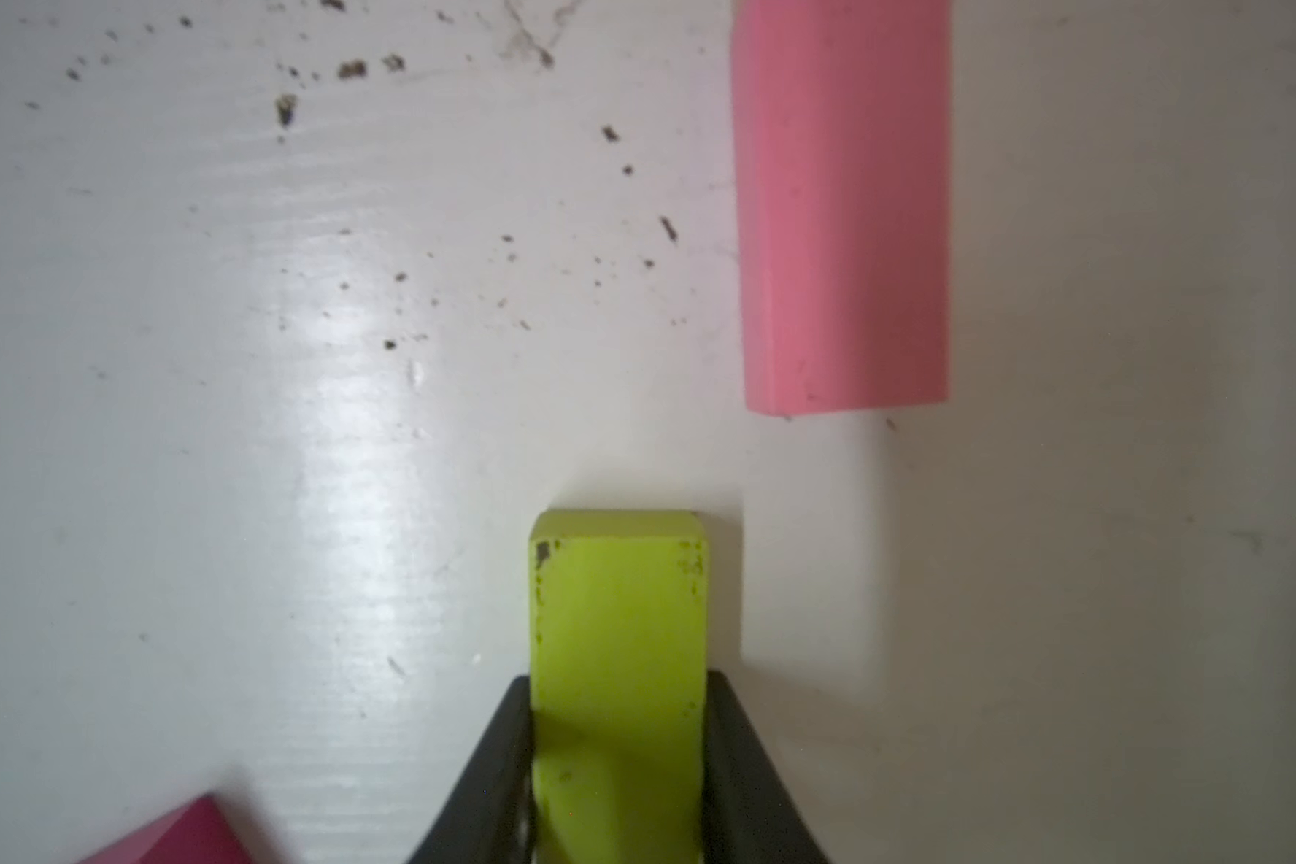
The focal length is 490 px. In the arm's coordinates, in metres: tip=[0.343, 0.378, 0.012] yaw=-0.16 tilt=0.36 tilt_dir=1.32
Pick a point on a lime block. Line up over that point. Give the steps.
Lime block: at (618, 606)
Where the gripper would land: (606, 711)
Gap right in the image ≈ 0.001 m
Gap up in the image ≈ 0.025 m
Image right, in the arm's axes = (cos(yaw), sin(yaw)) = (cos(-0.16), sin(-0.16)) = (0.987, -0.159)
Image up, in the arm's axes = (-sin(yaw), cos(yaw)) = (0.159, 0.987)
Move = gap right · image right + gap up · image up = 0.001 · (0.987, -0.159) + 0.025 · (0.159, 0.987) = (0.005, 0.025) m
New position = tip + move = (0.343, 0.378) + (0.005, 0.025) = (0.348, 0.403) m
Length of the move = √(0.005² + 0.025²) = 0.025 m
Already lined up (within 0.02 m)? 0.025 ≥ 0.02, so no
